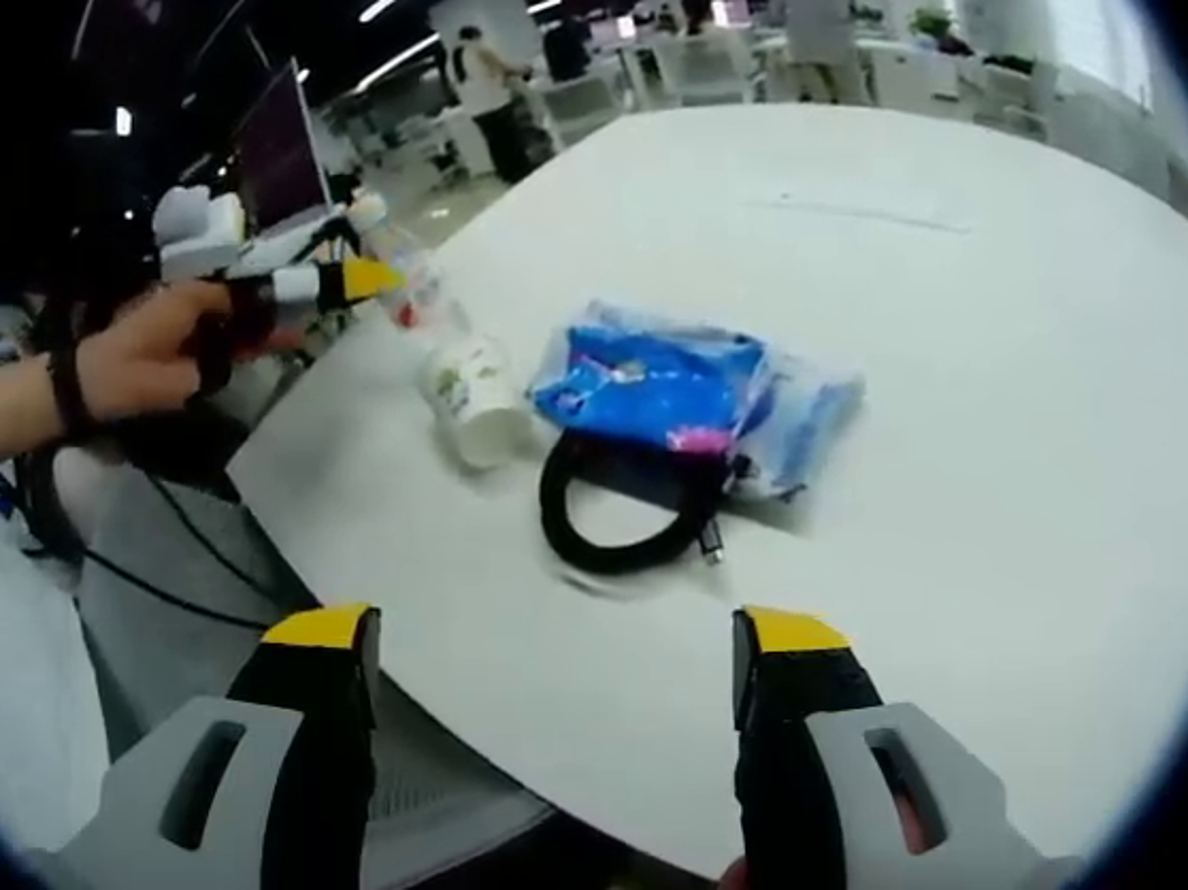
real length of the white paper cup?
around 3.6 in
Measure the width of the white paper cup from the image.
around 2.4 in
